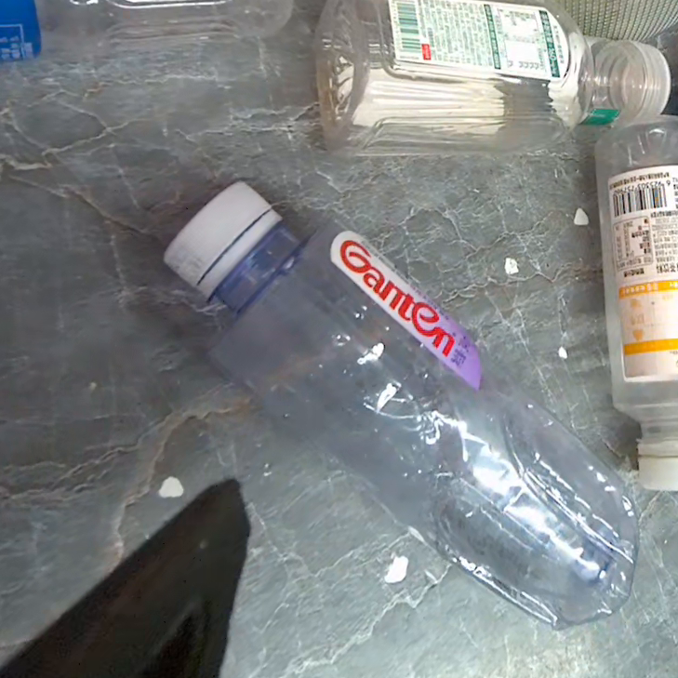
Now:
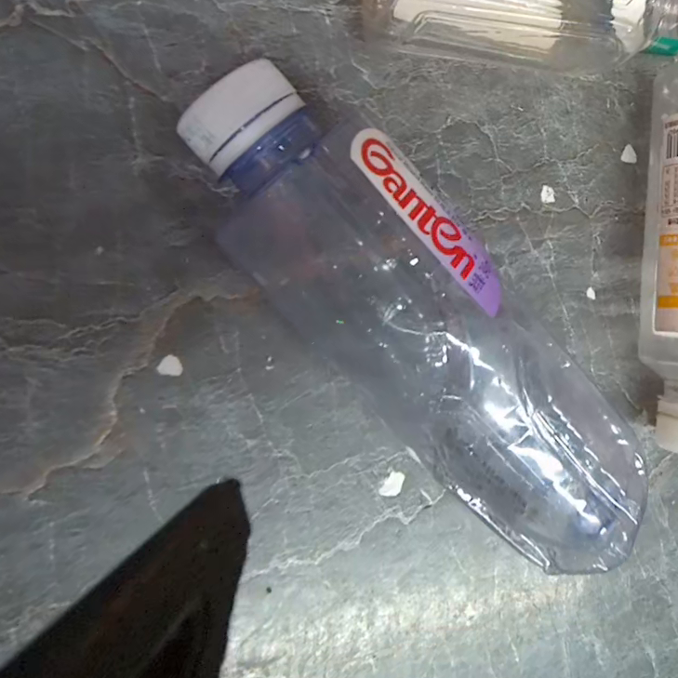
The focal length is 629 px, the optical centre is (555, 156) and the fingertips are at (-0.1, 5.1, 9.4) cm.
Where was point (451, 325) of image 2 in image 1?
[438, 403]
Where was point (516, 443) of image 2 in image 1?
[511, 503]
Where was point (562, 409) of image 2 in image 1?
[550, 464]
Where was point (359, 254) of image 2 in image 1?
[346, 349]
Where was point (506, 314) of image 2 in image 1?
[488, 384]
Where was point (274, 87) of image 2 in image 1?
[254, 207]
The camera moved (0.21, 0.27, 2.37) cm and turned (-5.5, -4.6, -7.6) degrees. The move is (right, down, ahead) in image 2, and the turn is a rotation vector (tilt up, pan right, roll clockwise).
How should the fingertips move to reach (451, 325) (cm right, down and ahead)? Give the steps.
Match in image 1: (438, 403)
Lens distortion: small, but non-square pixels can throw off triangulation
Depth by eye ≈ 18.2 cm
Right of the camera ≈ -3.0 cm
Down from the camera ≈ 4.6 cm
From the fingertips = (right, down, depth) - fingertips = (-3.0, 4.6, 18.2) - (-0.1, 5.1, 9.4) = (-2.9, -0.5, 8.8) cm
Would closing now pinch that exact spot? no
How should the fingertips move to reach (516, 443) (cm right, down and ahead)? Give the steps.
Match in image 1: (511, 503)
Lens distortion: small, but non-square pixels can throw off triangulation
Depth by eye ≈ 18.7 cm
Right of the camera ≈ -1.1 cm
Down from the camera ≈ 8.0 cm
From the fingertips = (right, down, depth) - fingertips = (-1.1, 8.0, 18.7) - (-0.1, 5.1, 9.4) = (-1.0, 2.9, 9.3) cm
Would closing now pinch that exact spot? no
